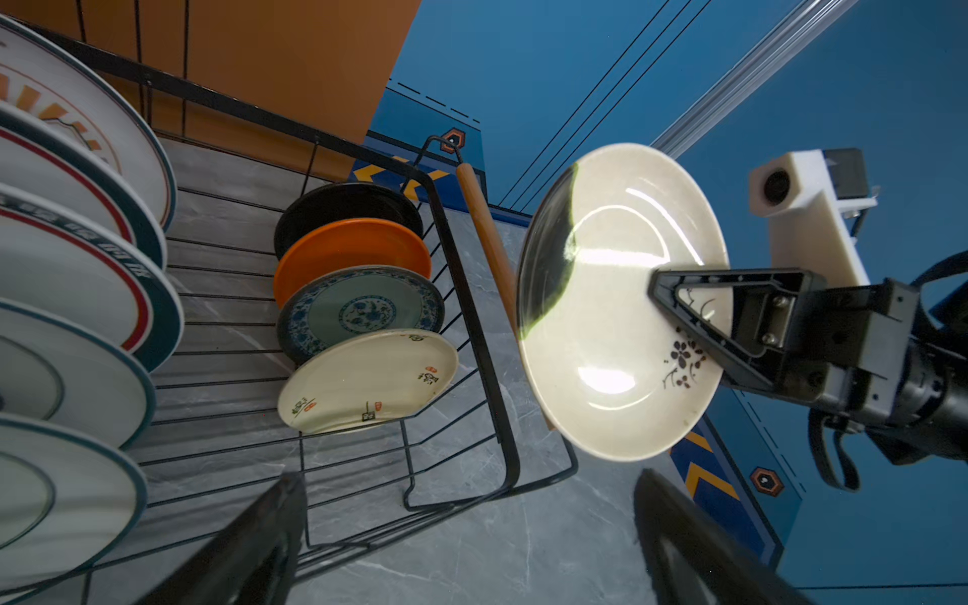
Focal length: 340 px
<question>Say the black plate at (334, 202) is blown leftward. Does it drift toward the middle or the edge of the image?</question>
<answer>The edge</answer>
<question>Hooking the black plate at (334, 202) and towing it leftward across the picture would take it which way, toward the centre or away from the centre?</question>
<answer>Away from the centre</answer>
